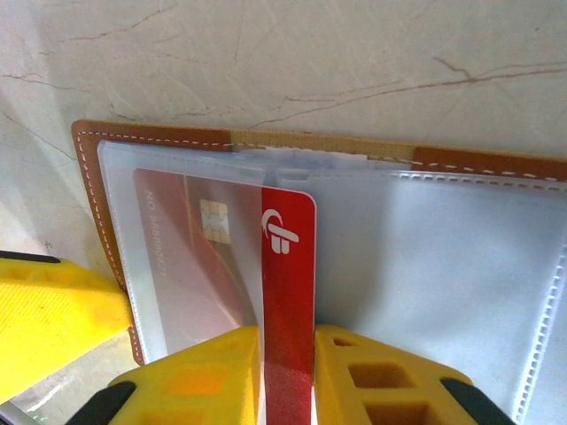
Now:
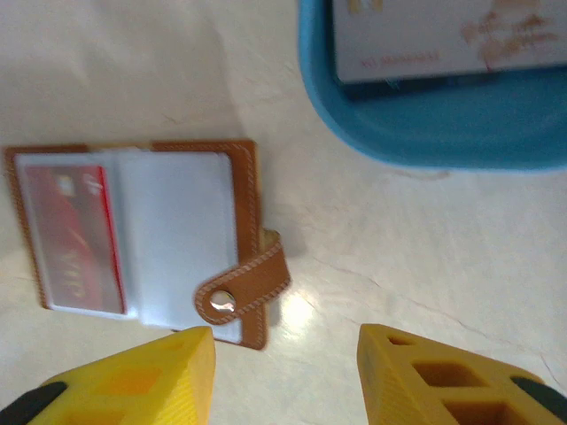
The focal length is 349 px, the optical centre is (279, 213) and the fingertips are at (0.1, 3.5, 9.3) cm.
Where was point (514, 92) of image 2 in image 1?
out of view
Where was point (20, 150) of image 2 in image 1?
[105, 131]
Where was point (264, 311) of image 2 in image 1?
out of view
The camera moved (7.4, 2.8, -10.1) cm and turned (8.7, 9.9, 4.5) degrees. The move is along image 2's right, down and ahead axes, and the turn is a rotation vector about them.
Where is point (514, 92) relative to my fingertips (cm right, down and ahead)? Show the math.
Same point in image 1: out of view, so can't triangulate
Depth: about 12.3 cm
Right of the camera = (x - centre x) * depth / focal length = (514 - 279) * 12.3 / 349 = 8.3 cm
Down from the camera = (y - centre y) * depth / focal length = (92 - 213) * 12.3 / 349 = -4.3 cm
From the fingertips = (right, down, depth) - fingertips = (8.3, -4.3, 12.3) - (0.1, 3.5, 9.3) = (8.2, -7.8, 3.0) cm
If I closed now, would that point be between the fingertips? no
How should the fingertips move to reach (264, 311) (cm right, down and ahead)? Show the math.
Same point in image 1: out of view, so can't triangulate
Depth: about 16.9 cm
Right of the camera = (x - centre x) * depth / focal length = (264 - 279) * 16.9 / 349 = -0.7 cm
Down from the camera = (y - centre y) * depth / focal length = (311 - 213) * 16.9 / 349 = 4.7 cm
From the fingertips = (right, down, depth) - fingertips = (-0.7, 4.7, 16.9) - (0.1, 3.5, 9.3) = (-0.8, 1.2, 7.6) cm
If I closed now, would that point be between the fingertips? no
